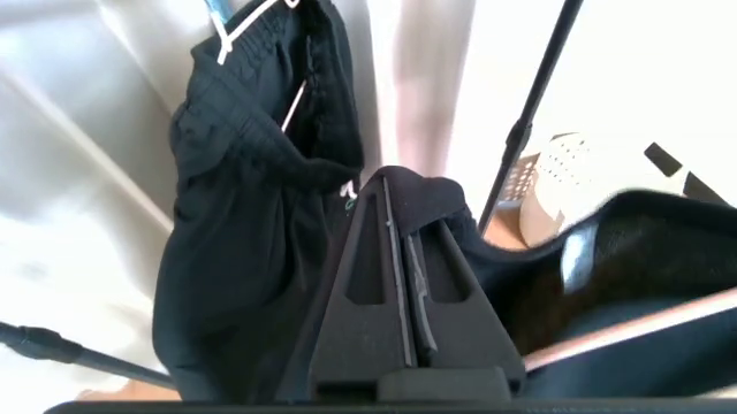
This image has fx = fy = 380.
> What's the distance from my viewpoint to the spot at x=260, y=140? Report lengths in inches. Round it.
12 in
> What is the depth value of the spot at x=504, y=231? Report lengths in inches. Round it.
55 in
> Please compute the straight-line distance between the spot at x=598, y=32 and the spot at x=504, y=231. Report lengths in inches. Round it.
31 in
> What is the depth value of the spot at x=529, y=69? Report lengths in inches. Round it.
29 in
